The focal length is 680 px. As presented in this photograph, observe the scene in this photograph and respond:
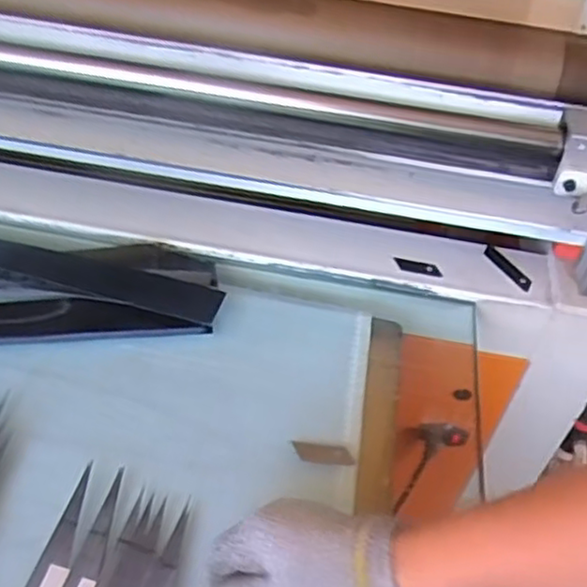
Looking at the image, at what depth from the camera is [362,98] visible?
567mm

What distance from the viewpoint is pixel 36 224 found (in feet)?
2.310

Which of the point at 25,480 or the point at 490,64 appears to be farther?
the point at 490,64

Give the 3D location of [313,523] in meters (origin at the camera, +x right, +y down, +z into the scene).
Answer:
(0.011, 0.131, 0.387)

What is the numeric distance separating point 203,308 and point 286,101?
196mm

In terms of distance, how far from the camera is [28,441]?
1.709 ft

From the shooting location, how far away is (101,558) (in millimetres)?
452

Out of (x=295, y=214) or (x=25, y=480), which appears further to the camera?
(x=295, y=214)

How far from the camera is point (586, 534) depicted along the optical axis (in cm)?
32.5

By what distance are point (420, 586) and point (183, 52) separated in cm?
45.8

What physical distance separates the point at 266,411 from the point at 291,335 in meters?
0.082

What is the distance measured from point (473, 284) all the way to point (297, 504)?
0.337m

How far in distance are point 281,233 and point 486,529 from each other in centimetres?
41.7

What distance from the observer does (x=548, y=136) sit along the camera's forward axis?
549mm

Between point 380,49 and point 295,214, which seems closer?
point 380,49

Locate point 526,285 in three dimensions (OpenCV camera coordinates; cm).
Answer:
(23.1, -0.8, 67.4)

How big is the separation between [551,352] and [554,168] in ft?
0.700

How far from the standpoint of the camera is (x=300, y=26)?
61.6 cm

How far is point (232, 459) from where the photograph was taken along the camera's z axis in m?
0.525

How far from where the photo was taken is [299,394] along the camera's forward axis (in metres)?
0.573

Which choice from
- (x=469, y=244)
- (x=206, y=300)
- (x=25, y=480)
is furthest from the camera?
(x=469, y=244)

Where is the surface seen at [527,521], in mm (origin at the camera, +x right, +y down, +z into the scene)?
(116, 114, 338)

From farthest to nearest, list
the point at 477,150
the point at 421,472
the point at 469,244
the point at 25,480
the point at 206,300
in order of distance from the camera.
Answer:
the point at 421,472 → the point at 469,244 → the point at 206,300 → the point at 477,150 → the point at 25,480
